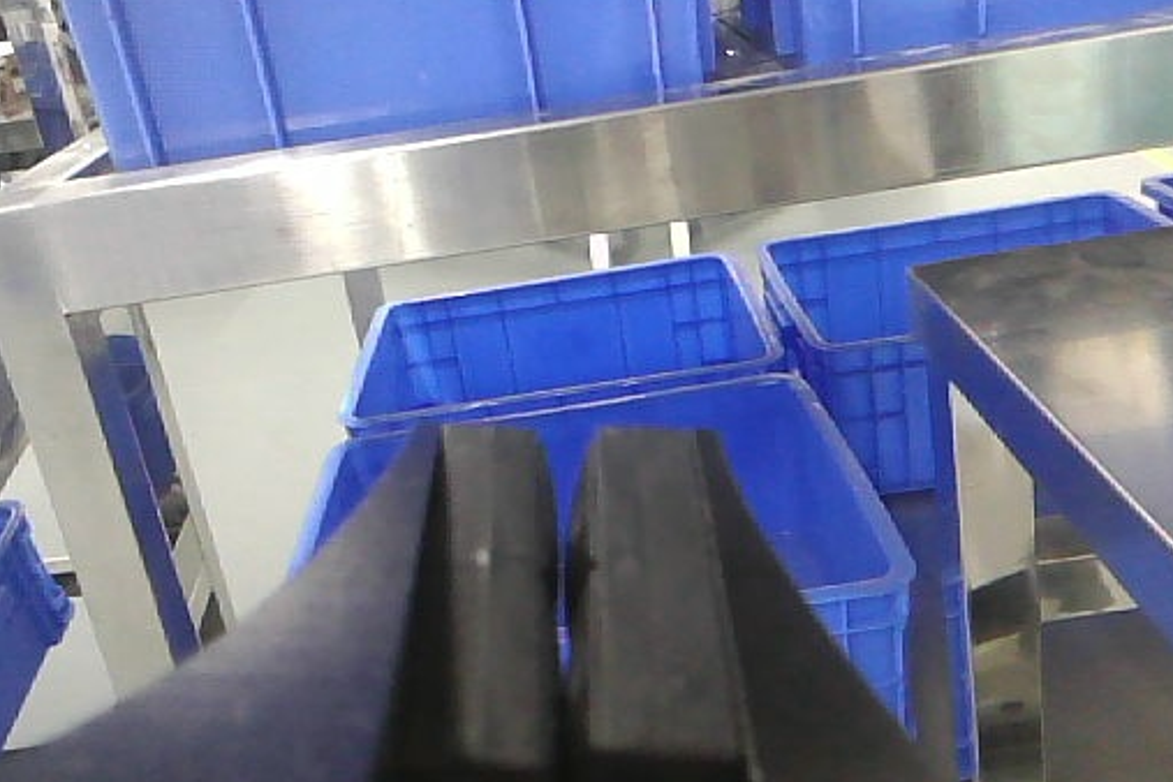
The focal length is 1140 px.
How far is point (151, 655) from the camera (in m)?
0.628
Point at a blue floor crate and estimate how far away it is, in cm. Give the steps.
Position in the image: (679, 322)
Edge pixels: (355, 373), (759, 309)
Apparent span = √((759 − 355)² + (373 − 309)²) = 409 px
Real span ≈ 43.7 cm
Depth = focal length × real span ÷ apparent span = 1140 × 43.7 ÷ 409 = 121.8 cm
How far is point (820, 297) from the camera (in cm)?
134.2
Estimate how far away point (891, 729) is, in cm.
7.4
